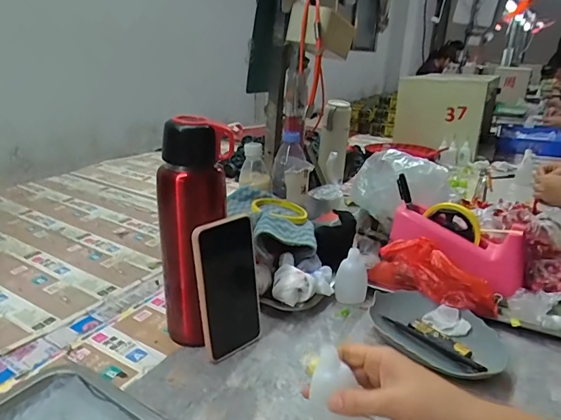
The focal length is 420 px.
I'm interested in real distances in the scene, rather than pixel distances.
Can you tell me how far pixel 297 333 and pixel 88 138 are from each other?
1.86 m

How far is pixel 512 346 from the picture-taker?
0.51 meters

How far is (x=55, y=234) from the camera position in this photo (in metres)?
0.79

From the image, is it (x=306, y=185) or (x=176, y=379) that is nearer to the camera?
(x=176, y=379)

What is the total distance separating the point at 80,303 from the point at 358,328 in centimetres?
38.7

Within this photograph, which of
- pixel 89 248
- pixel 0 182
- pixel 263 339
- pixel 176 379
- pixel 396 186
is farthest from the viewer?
pixel 0 182

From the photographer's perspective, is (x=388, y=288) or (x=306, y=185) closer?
(x=388, y=288)

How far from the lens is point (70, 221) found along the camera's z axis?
0.85 m

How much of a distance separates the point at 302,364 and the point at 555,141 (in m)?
1.47

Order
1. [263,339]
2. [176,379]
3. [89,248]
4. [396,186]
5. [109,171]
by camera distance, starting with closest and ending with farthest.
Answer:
1. [176,379]
2. [263,339]
3. [396,186]
4. [89,248]
5. [109,171]

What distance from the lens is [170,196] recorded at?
464mm

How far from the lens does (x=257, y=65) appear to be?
0.81m

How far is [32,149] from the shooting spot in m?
2.03

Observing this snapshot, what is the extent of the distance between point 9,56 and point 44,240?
4.495ft

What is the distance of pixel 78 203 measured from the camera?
0.92 metres

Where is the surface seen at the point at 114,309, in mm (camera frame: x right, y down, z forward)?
(-228, 136, 581)

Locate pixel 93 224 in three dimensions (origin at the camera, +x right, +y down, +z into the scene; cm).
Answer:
(-37.1, 2.9, 84.1)

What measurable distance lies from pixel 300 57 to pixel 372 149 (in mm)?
685

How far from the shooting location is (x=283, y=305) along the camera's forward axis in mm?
561

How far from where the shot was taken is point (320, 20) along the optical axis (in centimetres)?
72.1

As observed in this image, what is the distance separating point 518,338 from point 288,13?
636 millimetres

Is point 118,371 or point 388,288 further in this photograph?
point 388,288

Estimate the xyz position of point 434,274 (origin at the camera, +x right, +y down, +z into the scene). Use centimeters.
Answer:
(20.6, 8.6, 56.5)
